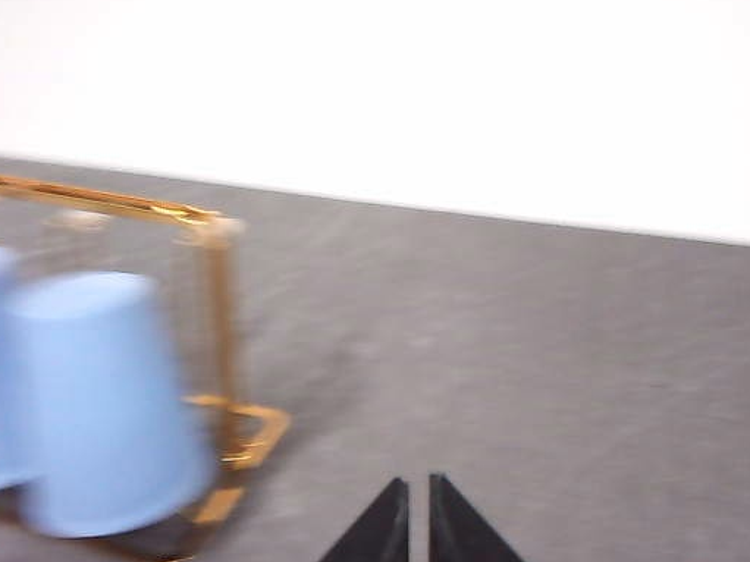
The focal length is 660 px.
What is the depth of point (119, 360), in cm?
29.4
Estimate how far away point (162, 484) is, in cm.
31.9
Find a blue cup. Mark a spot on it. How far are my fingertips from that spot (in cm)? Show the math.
Where the fingertips would meet: pixel (420, 498), depth ≈ 12.3 cm
Blue cup: pixel (115, 443), depth ≈ 30.1 cm
Ahead = object depth - fingertip depth = 30.1 - 12.3 = 17.8 cm
Right of the fingertips ≈ -13.7 cm
Down from the fingertips ≈ 1.8 cm
Straight-line distance = sqrt(ahead^2 + right^2 + down^2) = sqrt(17.8^2 + (-13.7)^2 + 1.8^2) = 22.5 cm
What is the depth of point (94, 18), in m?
0.764
